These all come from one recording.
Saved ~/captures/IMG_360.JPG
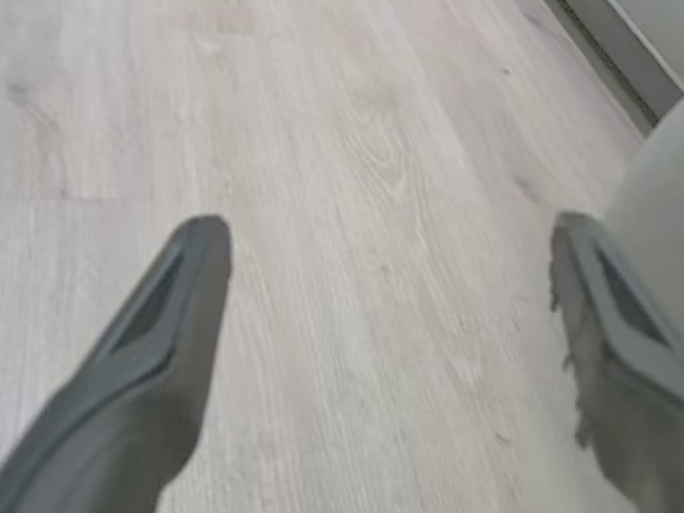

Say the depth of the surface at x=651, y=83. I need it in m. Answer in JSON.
{"result_m": 0.997}
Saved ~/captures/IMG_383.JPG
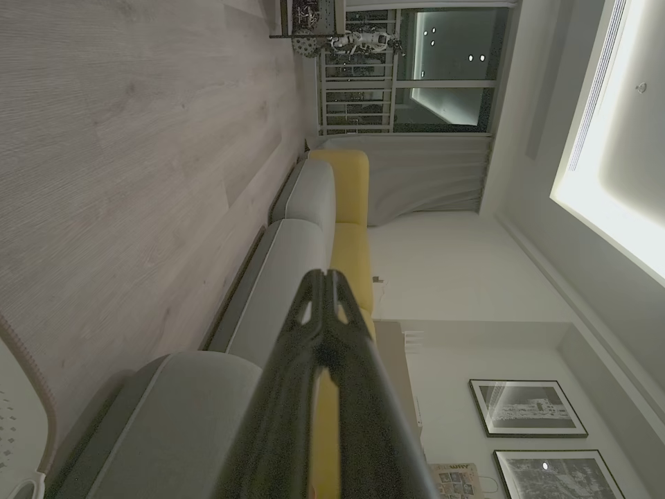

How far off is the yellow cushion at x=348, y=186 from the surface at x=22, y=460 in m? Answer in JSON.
{"result_m": 2.774}
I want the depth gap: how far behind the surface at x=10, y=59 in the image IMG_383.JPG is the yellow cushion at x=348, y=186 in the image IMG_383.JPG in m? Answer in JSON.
{"result_m": 2.522}
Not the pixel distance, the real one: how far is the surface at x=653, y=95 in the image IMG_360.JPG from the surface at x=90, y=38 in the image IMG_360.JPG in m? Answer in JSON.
{"result_m": 0.691}
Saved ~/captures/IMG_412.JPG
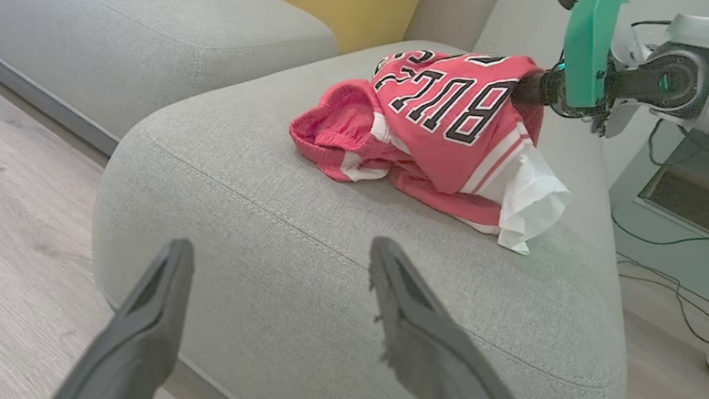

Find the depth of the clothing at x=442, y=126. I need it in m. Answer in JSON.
{"result_m": 0.378}
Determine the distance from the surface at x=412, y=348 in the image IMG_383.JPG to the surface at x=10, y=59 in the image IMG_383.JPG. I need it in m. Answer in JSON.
{"result_m": 2.634}
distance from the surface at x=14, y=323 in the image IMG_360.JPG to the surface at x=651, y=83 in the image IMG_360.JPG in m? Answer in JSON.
{"result_m": 0.781}
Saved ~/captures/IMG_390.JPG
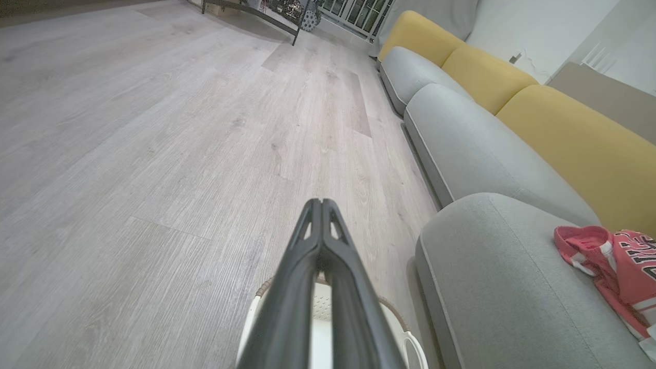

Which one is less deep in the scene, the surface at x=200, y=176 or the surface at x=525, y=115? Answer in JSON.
{"result": "surface at x=200, y=176"}
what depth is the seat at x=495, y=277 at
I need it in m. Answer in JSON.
{"result_m": 0.501}
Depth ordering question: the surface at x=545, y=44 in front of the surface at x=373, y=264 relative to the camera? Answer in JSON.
{"result": false}
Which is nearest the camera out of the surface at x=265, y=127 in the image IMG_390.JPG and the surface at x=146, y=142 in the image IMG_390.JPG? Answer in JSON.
{"result": "surface at x=146, y=142 in the image IMG_390.JPG"}
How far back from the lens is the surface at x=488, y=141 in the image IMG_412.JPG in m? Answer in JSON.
{"result_m": 0.380}
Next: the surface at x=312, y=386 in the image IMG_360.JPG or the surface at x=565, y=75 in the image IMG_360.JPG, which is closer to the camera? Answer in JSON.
{"result": "surface at x=312, y=386 in the image IMG_360.JPG"}
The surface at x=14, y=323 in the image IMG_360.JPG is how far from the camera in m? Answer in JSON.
{"result_m": 0.664}
